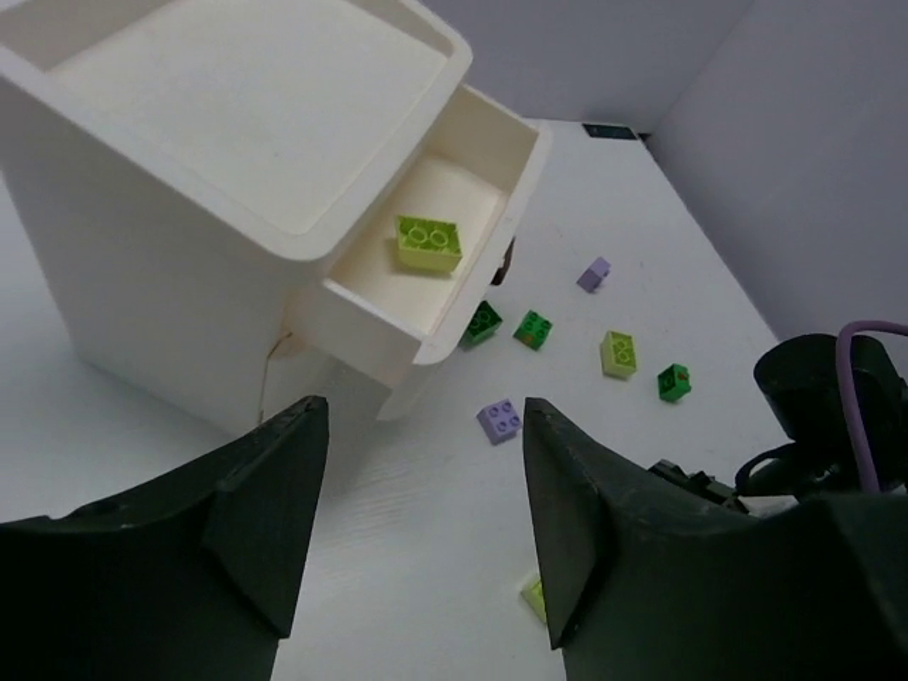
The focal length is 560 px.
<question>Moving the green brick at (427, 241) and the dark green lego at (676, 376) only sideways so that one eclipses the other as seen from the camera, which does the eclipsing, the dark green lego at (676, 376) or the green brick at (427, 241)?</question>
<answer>the green brick</answer>
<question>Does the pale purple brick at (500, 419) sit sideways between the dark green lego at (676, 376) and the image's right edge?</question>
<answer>no</answer>
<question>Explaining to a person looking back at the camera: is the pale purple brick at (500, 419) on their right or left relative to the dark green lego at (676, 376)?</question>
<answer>right</answer>
